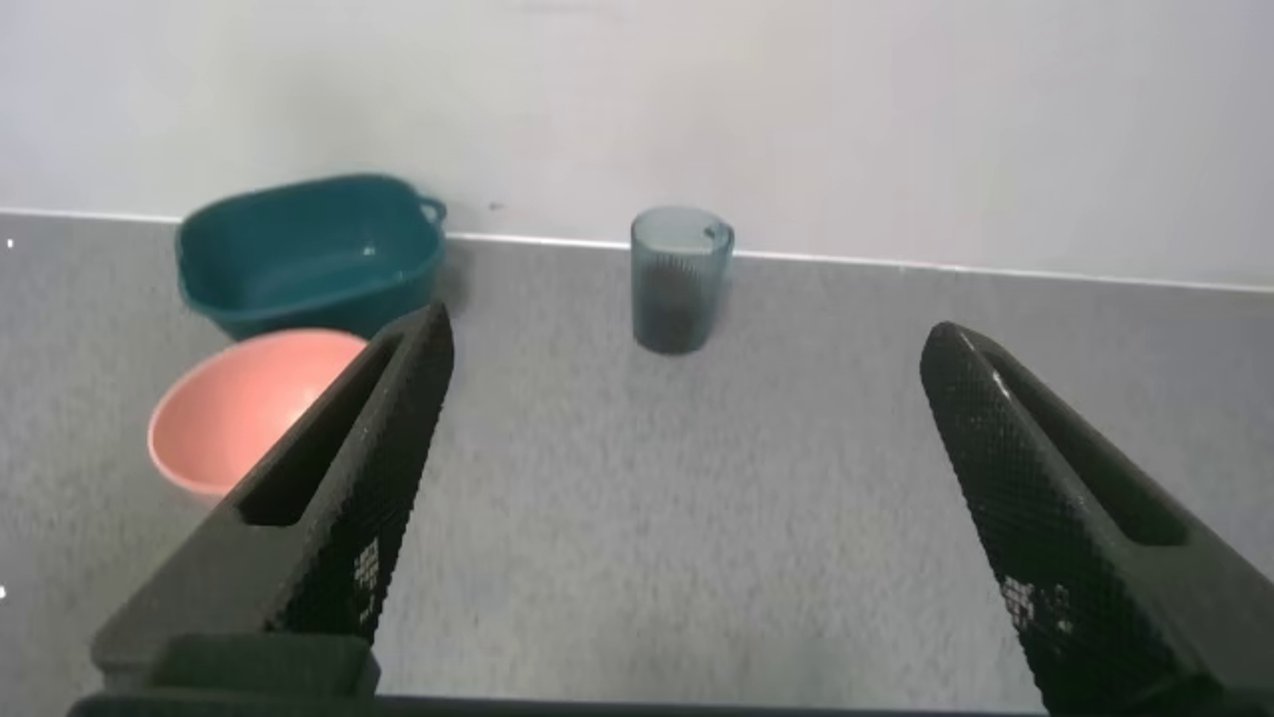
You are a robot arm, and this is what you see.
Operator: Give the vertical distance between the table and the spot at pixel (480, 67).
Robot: 7 inches
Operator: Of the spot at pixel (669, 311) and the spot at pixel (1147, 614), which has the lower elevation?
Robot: The spot at pixel (669, 311)
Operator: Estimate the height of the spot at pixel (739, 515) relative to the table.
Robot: 0 inches
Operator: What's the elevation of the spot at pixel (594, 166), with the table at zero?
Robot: 4 inches
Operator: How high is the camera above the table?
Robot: 15 inches
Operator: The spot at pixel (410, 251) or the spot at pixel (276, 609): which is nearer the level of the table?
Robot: The spot at pixel (410, 251)
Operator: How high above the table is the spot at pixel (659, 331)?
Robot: 1 inch
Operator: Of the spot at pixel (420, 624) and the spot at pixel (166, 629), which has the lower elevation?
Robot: The spot at pixel (420, 624)
